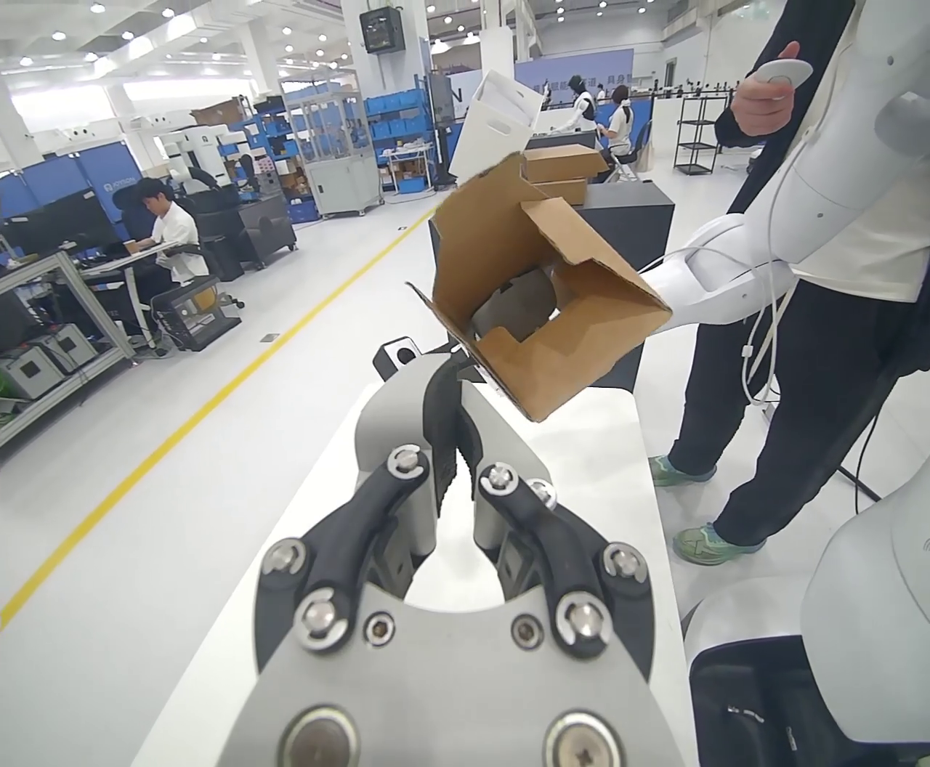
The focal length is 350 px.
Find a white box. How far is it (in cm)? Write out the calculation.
Location: (502, 115)
Edge pixels: (464, 123), (526, 143)
Size in the image = sqrt((526 - 464)^2 + (143 - 123)^2) = 65 px
Actual size: about 19.5 cm
Distance from the camera = focal length * actual size / size in the image = 350 * 19.5 / 65 = 105.0 cm
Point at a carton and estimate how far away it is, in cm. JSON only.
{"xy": [498, 227], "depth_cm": 15.0}
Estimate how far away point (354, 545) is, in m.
0.070
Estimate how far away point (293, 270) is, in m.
3.851
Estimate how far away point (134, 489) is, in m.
1.566
